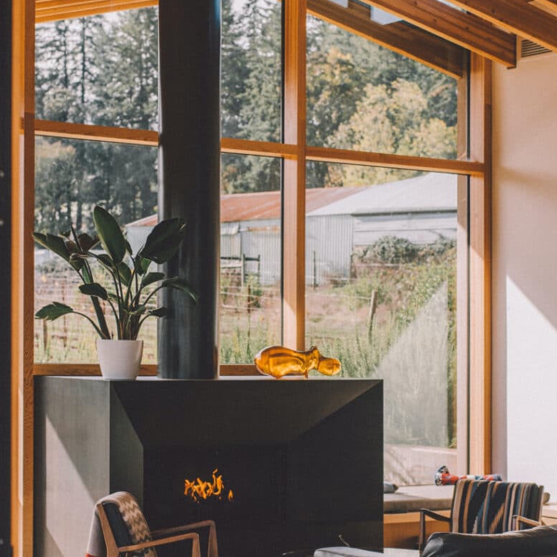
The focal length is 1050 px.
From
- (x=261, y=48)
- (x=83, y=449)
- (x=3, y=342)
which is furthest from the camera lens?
(x=261, y=48)

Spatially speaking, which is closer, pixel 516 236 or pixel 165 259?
pixel 165 259

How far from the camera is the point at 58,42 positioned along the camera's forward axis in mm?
6764

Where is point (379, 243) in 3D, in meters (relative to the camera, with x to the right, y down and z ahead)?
(0.78, -0.27, 8.14)

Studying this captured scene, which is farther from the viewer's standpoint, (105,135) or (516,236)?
(516,236)

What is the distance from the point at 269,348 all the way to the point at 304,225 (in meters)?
1.17

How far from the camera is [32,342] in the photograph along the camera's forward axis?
6.55m

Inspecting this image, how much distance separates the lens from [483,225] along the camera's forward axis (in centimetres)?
855

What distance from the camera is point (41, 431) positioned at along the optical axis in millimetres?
6559

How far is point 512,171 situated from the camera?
847 cm

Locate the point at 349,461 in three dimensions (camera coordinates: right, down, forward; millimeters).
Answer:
(449, 1165, 6729)

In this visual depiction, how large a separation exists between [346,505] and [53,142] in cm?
297

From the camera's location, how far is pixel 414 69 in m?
8.32

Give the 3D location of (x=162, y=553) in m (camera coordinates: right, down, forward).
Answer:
(-0.67, 1.59, 6.13)

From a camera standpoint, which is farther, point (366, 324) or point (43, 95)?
point (366, 324)

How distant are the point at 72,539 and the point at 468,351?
3764mm

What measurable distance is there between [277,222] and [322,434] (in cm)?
173

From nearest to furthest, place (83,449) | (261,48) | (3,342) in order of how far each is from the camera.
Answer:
(3,342) < (83,449) < (261,48)

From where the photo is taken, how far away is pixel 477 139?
8578 millimetres

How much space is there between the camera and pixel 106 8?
6.91 metres

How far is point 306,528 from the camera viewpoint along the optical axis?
6544 millimetres

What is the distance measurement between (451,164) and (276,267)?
70.3 inches

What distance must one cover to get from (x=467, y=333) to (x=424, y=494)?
1404 millimetres
